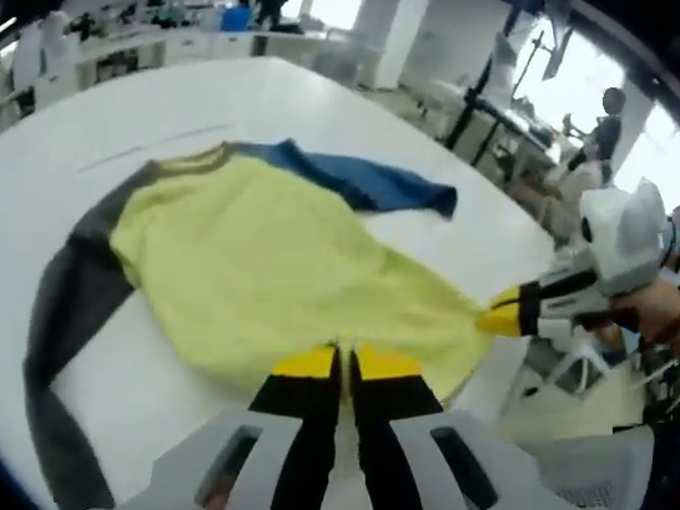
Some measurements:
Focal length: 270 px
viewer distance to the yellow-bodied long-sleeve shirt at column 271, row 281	234 millimeters
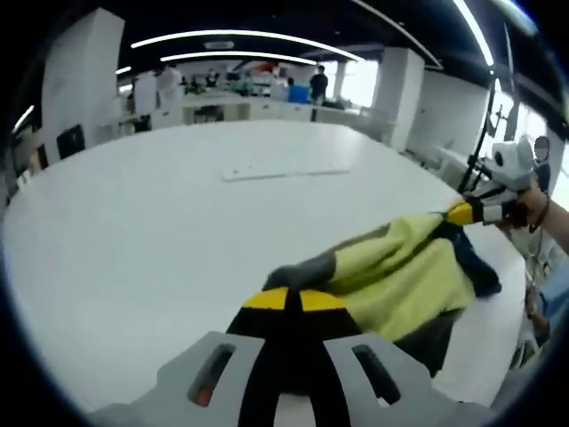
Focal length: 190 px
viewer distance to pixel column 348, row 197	343 millimeters
